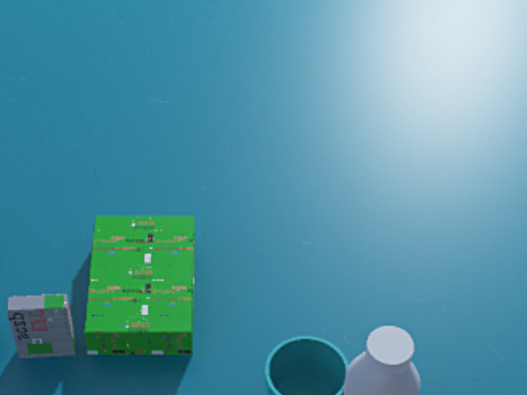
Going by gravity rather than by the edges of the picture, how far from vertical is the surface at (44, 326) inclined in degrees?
~0°
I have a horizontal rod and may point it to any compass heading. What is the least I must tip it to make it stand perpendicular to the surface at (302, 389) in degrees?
~90°
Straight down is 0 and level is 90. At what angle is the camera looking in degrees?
~42°
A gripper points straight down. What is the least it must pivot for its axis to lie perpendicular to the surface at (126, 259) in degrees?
~0°
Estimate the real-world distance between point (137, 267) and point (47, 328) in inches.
~4 inches
